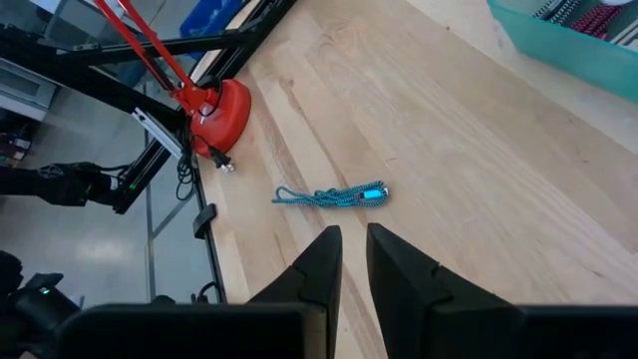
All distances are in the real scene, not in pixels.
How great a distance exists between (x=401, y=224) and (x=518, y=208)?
10.0 centimetres

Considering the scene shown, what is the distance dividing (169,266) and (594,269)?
93.53 inches

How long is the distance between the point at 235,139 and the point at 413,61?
309 millimetres

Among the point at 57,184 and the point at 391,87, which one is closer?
the point at 391,87

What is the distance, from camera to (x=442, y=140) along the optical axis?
0.31m

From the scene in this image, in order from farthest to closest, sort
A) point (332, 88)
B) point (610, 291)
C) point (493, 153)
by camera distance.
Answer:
point (332, 88), point (493, 153), point (610, 291)

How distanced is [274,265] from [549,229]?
0.29 m

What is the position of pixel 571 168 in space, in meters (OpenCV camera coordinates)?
(0.190, -0.010, 0.240)

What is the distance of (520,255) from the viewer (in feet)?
0.80

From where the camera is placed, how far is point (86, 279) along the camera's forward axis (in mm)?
3019

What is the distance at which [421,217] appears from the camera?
0.992ft

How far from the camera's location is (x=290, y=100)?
48.6 cm

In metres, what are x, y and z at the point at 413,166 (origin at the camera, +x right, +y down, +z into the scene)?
(0.094, -0.016, 0.324)

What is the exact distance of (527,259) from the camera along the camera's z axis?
0.24 meters

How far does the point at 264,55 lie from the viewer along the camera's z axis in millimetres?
577

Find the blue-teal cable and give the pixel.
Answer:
[334,195]

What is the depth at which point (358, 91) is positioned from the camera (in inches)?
15.85

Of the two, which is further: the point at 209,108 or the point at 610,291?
the point at 209,108
